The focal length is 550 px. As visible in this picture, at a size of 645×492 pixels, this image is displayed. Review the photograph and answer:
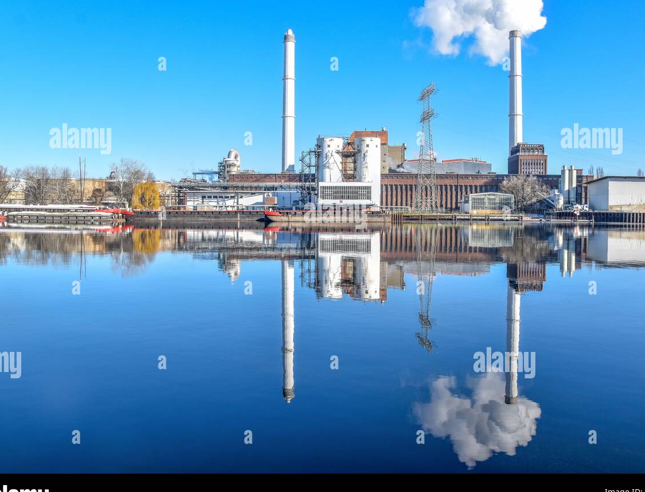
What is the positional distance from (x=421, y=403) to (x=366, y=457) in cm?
179

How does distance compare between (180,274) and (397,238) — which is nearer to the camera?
(180,274)

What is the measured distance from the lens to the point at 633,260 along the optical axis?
90.5ft

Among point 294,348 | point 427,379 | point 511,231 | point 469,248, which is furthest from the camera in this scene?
point 511,231

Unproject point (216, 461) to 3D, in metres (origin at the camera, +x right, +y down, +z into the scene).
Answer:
(-1.09, 2.23, 5.74)

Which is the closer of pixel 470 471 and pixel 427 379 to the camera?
pixel 470 471

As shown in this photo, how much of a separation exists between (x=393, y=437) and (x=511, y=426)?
1.52 meters

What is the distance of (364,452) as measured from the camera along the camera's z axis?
233 inches

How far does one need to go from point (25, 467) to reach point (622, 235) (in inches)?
2254

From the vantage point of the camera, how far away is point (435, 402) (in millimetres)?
7422

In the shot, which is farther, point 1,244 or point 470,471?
point 1,244

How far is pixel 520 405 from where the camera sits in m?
7.31

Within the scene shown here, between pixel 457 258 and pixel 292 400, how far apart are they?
22.8m

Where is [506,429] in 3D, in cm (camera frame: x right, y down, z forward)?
(220, 219, 654)

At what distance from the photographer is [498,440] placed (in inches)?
247

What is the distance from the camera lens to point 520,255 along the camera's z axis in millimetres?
30137

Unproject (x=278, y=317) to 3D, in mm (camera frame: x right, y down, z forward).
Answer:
(-1057, 1731, 13327)

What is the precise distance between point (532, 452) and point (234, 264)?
2068 centimetres

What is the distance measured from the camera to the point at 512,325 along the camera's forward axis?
12.2 metres

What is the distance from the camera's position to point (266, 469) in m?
5.59

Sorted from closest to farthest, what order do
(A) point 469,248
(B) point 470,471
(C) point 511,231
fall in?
(B) point 470,471 → (A) point 469,248 → (C) point 511,231

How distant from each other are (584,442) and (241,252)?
27594 mm

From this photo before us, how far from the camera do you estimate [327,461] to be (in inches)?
225
